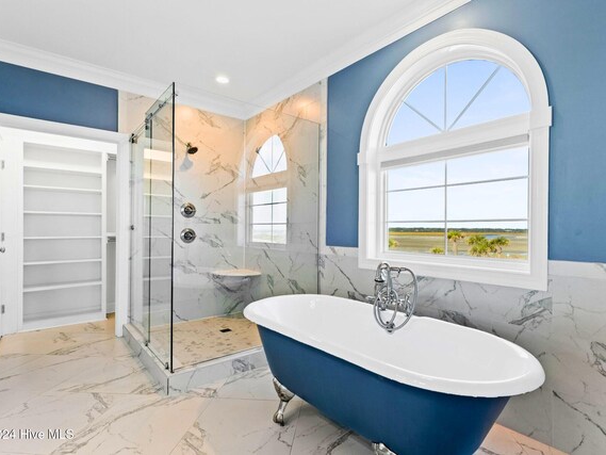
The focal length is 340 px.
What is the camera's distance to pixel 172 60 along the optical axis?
2993mm

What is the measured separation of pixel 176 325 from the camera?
276cm

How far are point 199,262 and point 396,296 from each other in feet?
6.18

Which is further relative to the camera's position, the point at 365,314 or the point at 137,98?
the point at 137,98

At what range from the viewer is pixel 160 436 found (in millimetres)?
1824

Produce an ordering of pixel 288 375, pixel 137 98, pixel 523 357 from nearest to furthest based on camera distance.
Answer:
pixel 523 357
pixel 288 375
pixel 137 98

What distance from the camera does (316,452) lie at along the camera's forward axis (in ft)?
5.51

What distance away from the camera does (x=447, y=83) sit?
2.23 metres

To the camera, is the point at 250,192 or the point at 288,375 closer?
the point at 288,375

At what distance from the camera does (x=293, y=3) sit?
222 cm

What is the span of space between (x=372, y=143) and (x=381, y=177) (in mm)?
278

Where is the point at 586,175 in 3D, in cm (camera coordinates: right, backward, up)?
(136, -155, 25)

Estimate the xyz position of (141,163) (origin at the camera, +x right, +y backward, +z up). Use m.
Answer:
(-1.52, -3.25, 0.60)

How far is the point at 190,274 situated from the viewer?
305 cm

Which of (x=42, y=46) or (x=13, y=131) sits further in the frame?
(x=13, y=131)

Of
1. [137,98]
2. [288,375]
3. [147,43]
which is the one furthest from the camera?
[137,98]

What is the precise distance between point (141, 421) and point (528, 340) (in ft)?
7.16

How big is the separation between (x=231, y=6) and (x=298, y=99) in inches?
45.0

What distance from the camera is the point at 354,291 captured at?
8.89 ft

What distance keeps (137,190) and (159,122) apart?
801 millimetres

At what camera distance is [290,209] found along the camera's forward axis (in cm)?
311

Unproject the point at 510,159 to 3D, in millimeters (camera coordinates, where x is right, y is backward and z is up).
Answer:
(1232, -1937, 404)

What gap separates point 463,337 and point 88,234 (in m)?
4.17
